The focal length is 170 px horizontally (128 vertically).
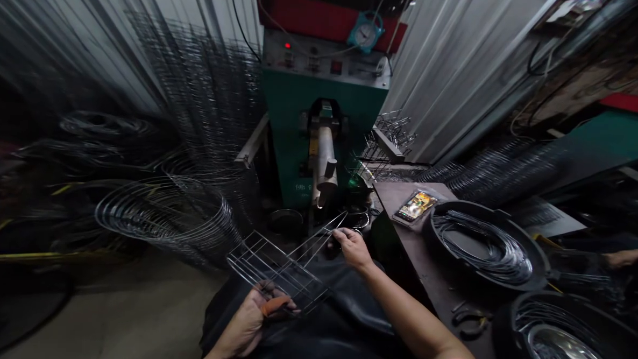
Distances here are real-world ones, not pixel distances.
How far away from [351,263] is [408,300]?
0.127 m

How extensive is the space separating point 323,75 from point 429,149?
140.6 cm

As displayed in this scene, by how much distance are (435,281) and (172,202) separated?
964mm

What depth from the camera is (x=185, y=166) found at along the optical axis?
740 mm

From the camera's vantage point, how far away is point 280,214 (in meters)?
1.064

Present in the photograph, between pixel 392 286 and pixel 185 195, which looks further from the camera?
pixel 185 195

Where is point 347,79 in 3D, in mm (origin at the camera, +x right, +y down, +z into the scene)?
(82, -365, 487)

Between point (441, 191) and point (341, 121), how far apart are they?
2.275ft

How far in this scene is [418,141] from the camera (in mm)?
1436

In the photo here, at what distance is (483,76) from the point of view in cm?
94.8

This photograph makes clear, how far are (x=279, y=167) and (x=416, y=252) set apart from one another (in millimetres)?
707

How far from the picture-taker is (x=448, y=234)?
0.587 m

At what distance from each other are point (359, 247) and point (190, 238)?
19.84 inches

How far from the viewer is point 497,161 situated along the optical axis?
1.094m

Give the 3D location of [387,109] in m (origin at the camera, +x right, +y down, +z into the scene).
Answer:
(0.463, -0.624, 1.140)

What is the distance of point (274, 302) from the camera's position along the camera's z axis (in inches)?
10.84

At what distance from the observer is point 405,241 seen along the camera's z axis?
567 mm

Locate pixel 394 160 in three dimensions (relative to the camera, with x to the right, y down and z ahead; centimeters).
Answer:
(20.4, -6.8, 44.3)

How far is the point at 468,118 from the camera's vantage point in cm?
120.7
